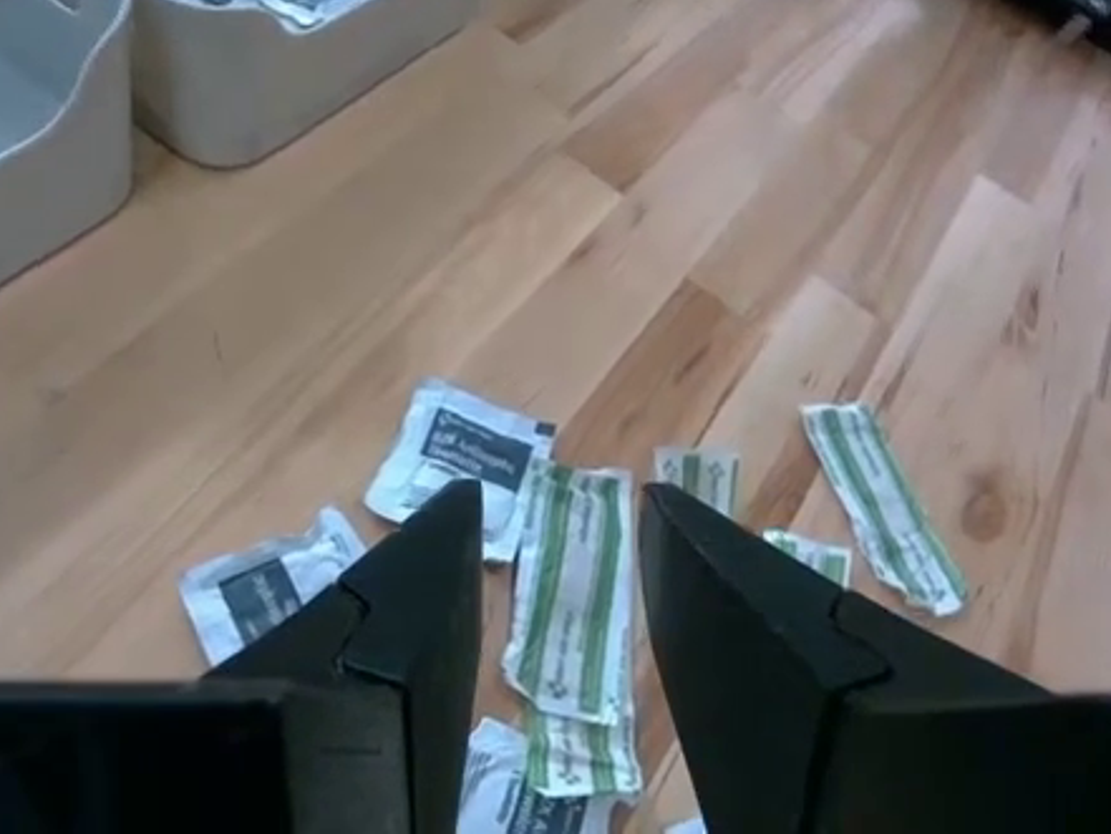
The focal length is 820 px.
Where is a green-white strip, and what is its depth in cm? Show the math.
Position in the image: (903, 548)
Edge pixels: (825, 406), (941, 616)
Apparent span = √((941 - 825)² + (616 - 406)²) = 240 px
True span ≈ 8.8 cm
Distance from the camera = focal length · true span / apparent span = 820 · 8.8 / 240 = 30.1 cm
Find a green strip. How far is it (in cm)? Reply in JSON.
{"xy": [550, 560], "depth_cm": 26.9}
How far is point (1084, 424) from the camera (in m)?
0.362
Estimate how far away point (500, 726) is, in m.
0.241
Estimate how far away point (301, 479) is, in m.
0.267
